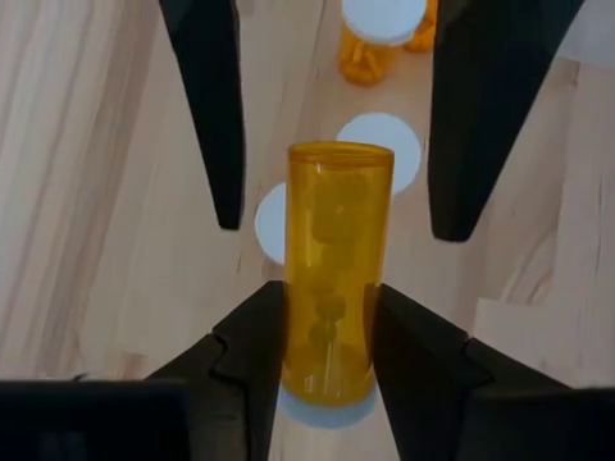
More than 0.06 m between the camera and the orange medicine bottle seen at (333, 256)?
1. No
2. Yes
2
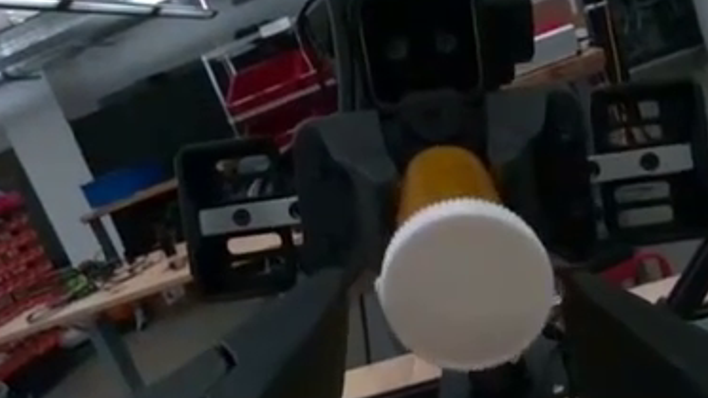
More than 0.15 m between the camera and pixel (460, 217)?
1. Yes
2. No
2
